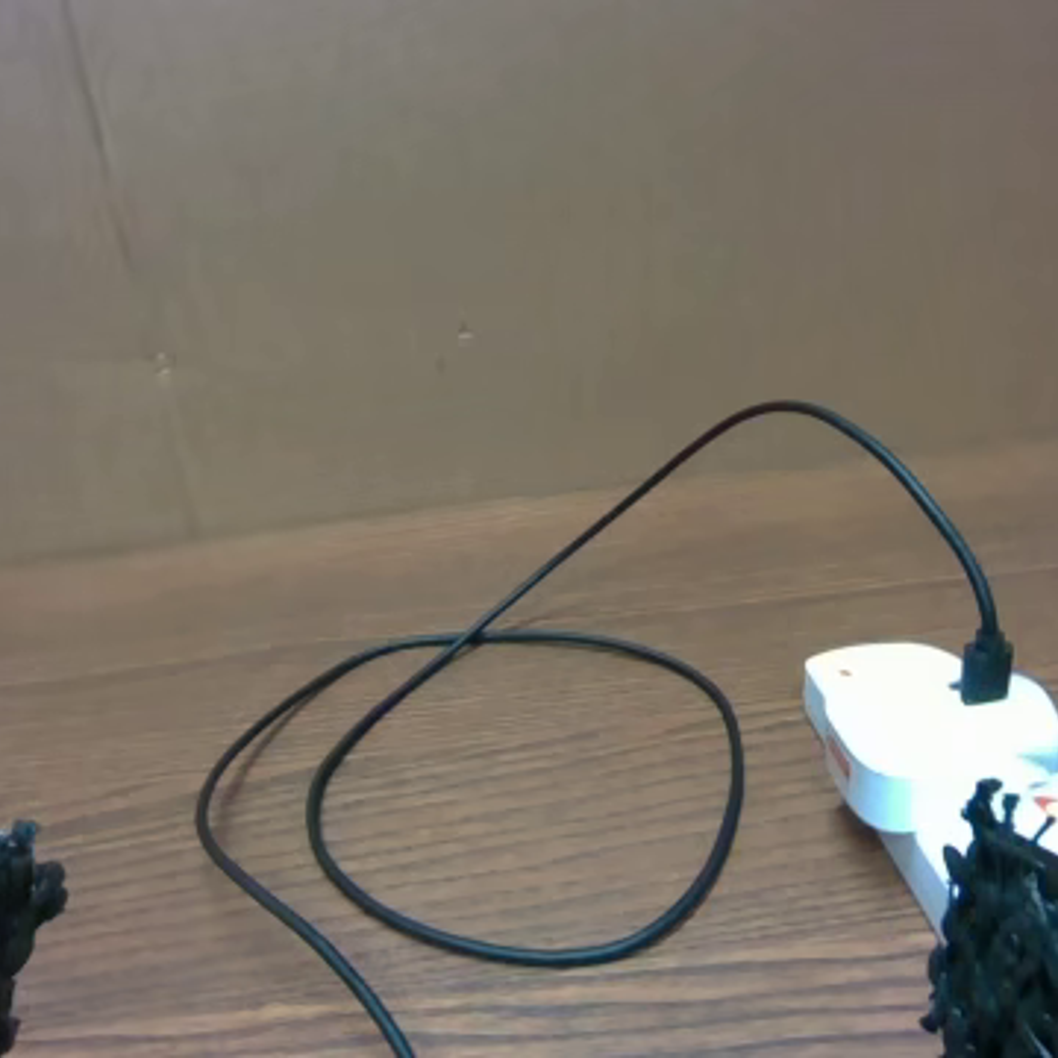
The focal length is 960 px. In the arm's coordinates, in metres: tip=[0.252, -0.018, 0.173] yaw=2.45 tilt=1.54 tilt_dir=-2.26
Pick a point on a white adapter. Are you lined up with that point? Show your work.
White adapter: pixel (912, 745)
Where the gripper would land if lowered straight down: below the image
Error right in the image ≈ 0.114 m
Error up in the image ≈ 0.167 m
Image right, in the arm's axes = (cos(yaw), sin(yaw)) = (cos(2.45), sin(2.45)) = (-0.770, 0.638)
Image up, in the arm's axes = (-sin(yaw), cos(yaw)) = (-0.638, -0.770)
Move = error right × image right + error up × image up = 0.114 × (-0.770, 0.638) + 0.167 × (-0.638, -0.770) = (-0.194, -0.056) m
New position = tip + move = (0.252, -0.018) + (-0.194, -0.056) = (0.058, -0.074) m
Distance to move = √((-0.194)² + (-0.056)²) = 0.202 m
Lined up (within 0.02 m)? 0.202 ≥ 0.02, so no
